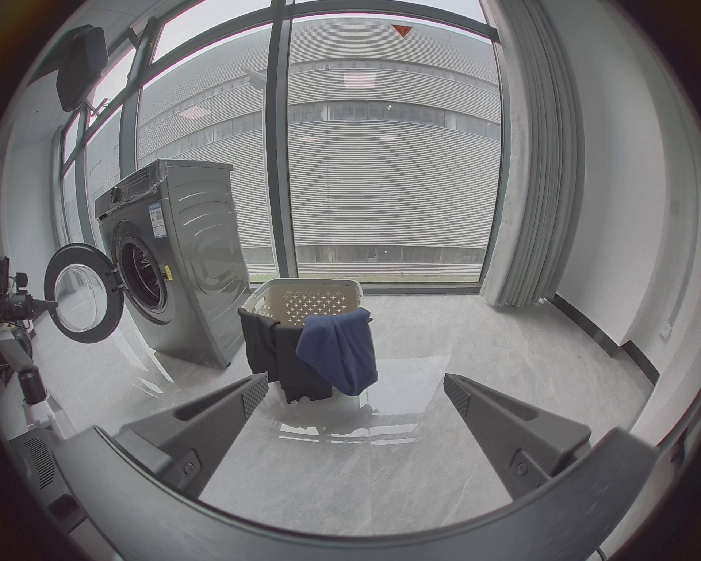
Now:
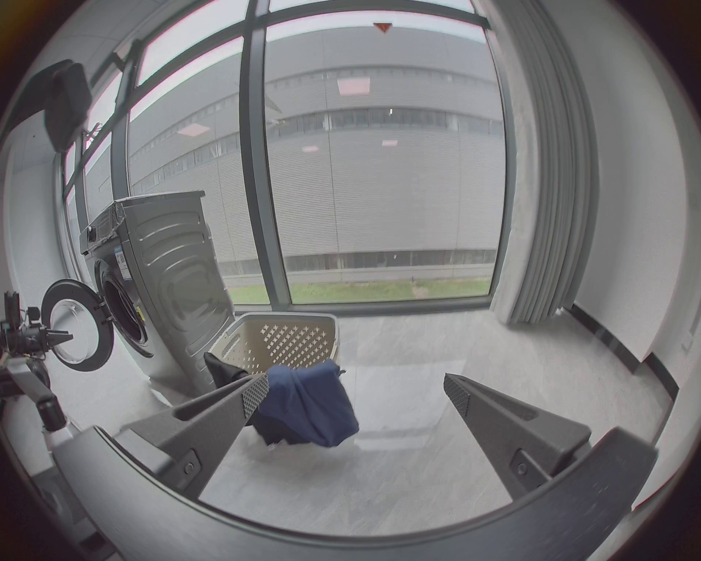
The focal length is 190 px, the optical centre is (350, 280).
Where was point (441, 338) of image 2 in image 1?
[437, 315]
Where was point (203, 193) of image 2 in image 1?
[232, 167]
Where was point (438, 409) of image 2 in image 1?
[440, 369]
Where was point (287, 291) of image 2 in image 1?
[296, 272]
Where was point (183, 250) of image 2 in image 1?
[212, 217]
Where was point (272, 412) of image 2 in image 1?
[307, 357]
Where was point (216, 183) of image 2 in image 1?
[233, 162]
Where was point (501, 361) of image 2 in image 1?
[490, 335]
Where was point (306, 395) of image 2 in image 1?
[342, 336]
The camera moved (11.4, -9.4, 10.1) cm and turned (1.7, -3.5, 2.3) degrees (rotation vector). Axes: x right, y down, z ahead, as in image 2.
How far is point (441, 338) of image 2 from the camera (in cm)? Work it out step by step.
Match in image 1: (437, 315)
Lens distortion: too large to triangulate
Depth by eye ≈ 95.2 cm
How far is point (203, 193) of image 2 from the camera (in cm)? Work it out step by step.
Match in image 1: (232, 167)
Lens distortion: too large to triangulate
Depth by eye ≈ 64.1 cm
